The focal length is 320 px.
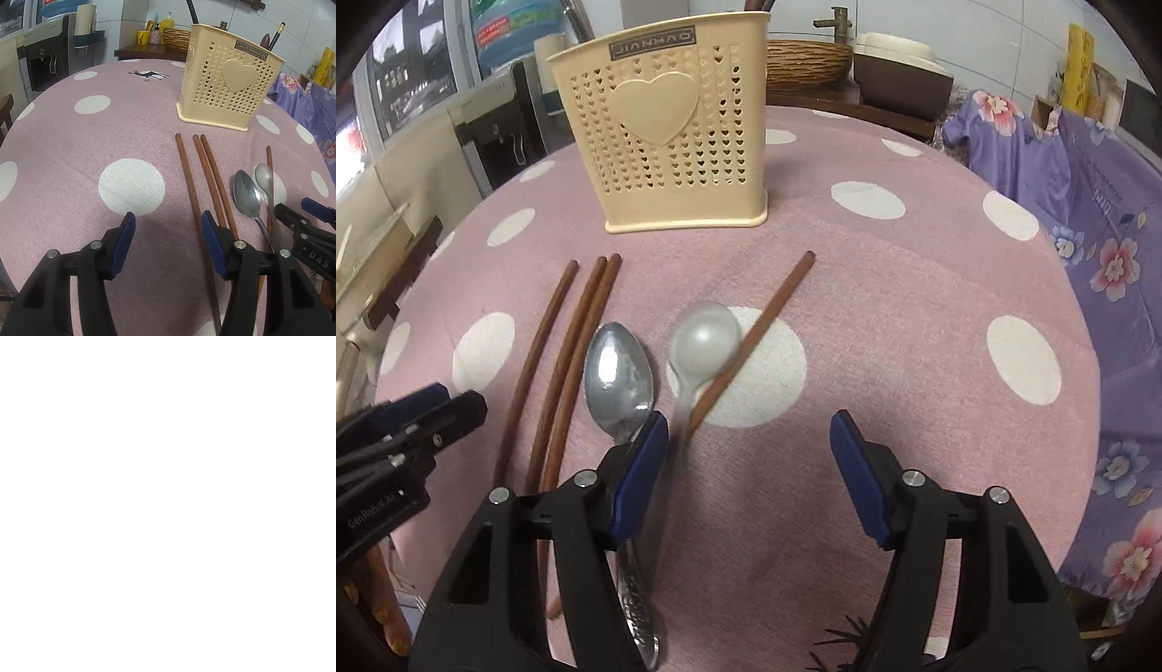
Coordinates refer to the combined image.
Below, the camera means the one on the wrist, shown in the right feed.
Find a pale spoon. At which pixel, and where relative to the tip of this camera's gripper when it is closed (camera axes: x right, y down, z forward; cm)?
[704, 341], offset (-2.1, -3.3, 2.3)

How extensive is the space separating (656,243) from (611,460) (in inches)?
6.92

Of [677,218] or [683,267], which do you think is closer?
[683,267]

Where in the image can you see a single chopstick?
(764, 321)

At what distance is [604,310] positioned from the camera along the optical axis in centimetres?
18.4

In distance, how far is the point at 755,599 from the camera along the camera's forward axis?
0.09m

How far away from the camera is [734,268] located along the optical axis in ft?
0.66

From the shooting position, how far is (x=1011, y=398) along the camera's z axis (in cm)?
13.2

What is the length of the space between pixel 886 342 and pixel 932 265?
3.51 inches

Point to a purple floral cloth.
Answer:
(1084, 216)

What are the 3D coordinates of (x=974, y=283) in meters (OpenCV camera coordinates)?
(0.167, -0.038, 0.187)

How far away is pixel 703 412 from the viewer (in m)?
0.14

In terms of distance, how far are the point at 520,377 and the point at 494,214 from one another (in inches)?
12.92

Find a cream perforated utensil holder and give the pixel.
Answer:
(671, 155)

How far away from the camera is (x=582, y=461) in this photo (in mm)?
127

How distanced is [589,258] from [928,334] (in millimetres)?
240

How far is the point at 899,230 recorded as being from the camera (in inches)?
8.81

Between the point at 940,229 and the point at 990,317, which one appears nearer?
the point at 990,317

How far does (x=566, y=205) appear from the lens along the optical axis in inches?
11.15

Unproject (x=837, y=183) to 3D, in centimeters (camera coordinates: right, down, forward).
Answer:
(8.6, -14.4, 27.1)

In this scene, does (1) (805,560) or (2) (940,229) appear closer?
(1) (805,560)

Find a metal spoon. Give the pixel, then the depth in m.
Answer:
[618, 372], 0.136 m
